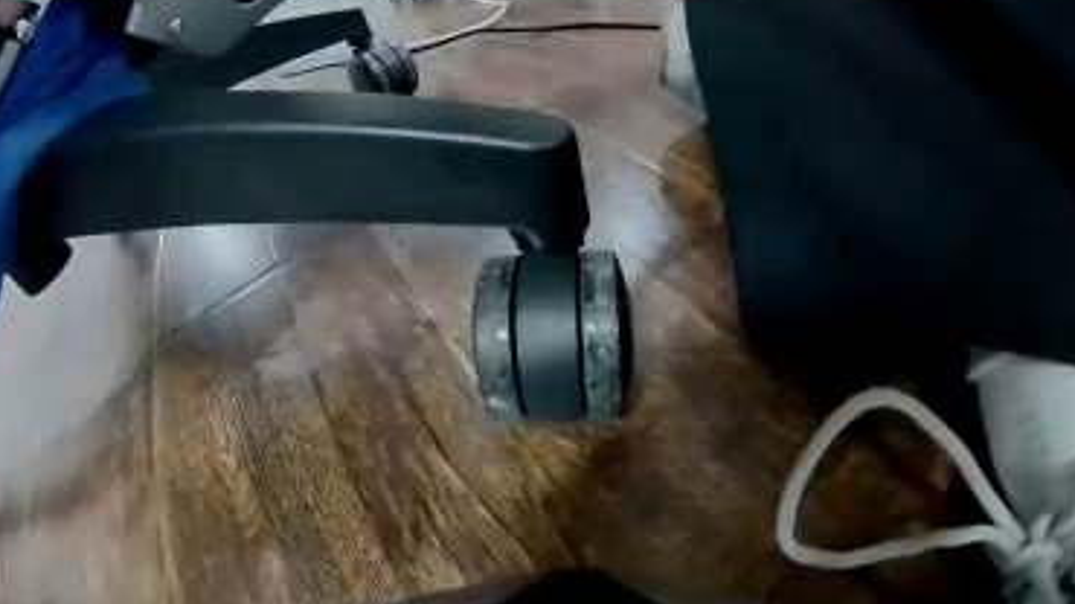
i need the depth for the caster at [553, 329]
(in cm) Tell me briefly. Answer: The range from the camera to the caster at [553, 329] is 12.6 cm.
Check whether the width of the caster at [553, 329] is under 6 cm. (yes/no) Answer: Yes
